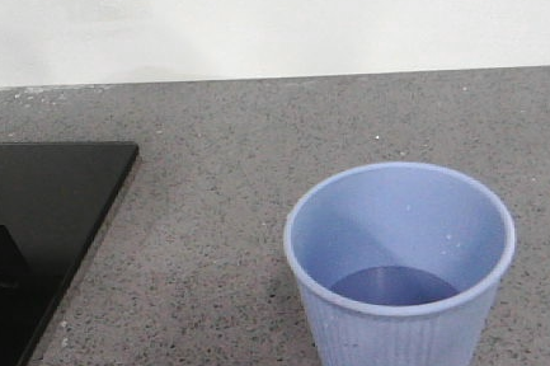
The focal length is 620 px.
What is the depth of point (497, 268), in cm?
20.8
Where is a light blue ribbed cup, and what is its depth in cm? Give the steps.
Location: (396, 361)
Endpoints: (285, 251), (480, 331)
Apparent size = √((480 - 285)² + (331 - 251)²) = 211 px
Actual size ≈ 7.5 cm
Depth = focal length · actual size / apparent size = 620 · 7.5 / 211 = 22.0 cm
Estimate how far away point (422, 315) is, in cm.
20.1
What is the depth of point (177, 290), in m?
0.371
